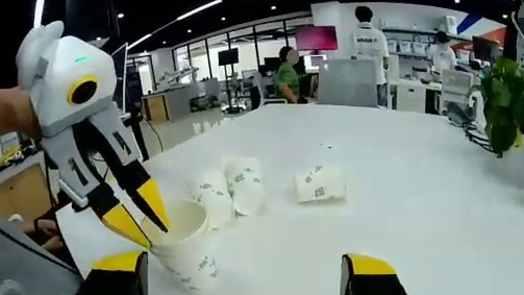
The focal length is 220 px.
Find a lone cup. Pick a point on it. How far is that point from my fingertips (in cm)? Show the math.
Where the fingertips would meet: pixel (261, 239), depth ≈ 12.8 cm
Lone cup: pixel (318, 183), depth ≈ 33.7 cm
Ahead = object depth - fingertip depth = 33.7 - 12.8 = 20.9 cm
Right of the fingertips ≈ 11.0 cm
Down from the fingertips ≈ -0.1 cm
Straight-line distance = sqrt(ahead^2 + right^2 + down^2) = sqrt(20.9^2 + 11.0^2 + (-0.1)^2) = 23.6 cm
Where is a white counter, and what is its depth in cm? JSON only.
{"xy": [408, 195], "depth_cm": 31.7}
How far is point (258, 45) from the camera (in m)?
5.102
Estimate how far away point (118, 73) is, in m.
0.631
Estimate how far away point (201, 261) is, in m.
0.202
